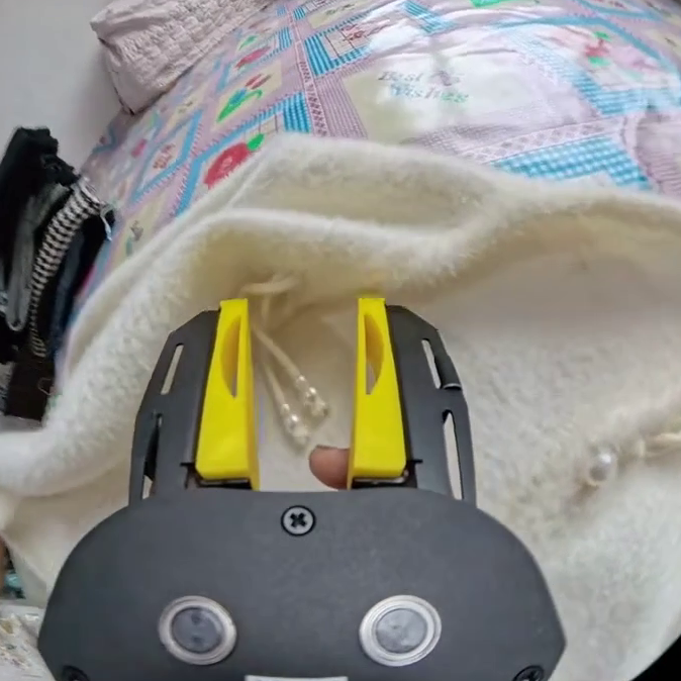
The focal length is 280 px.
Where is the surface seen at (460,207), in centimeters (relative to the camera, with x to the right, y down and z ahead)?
(6.8, -7.1, 13.9)

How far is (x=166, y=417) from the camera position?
6.7 cm

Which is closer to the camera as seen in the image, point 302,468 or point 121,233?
point 302,468

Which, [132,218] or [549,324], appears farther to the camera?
[132,218]

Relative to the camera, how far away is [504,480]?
0.382ft

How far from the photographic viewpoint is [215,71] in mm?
559

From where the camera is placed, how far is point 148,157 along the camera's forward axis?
1.804 ft

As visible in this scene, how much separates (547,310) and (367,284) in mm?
96

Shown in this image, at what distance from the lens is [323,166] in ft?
0.485

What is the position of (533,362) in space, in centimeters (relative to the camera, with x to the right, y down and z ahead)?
(9.5, 1.3, 12.3)

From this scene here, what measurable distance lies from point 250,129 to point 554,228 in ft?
1.324

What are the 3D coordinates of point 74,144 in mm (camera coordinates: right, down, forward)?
(-1543, -1105, 917)

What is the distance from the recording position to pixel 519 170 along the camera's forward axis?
0.514 ft

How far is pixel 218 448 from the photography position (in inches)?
2.52

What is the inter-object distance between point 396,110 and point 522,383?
0.860 feet

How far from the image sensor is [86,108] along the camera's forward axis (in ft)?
2.722

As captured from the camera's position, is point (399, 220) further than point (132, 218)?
No

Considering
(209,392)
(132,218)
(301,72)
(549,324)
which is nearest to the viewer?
(209,392)

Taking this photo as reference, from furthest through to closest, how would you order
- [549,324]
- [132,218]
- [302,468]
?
[132,218] → [302,468] → [549,324]

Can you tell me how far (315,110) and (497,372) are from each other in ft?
1.110

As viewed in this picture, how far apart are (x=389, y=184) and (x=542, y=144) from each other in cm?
14.0

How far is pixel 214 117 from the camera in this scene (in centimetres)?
41.2

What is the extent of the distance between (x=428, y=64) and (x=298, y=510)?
1.316ft
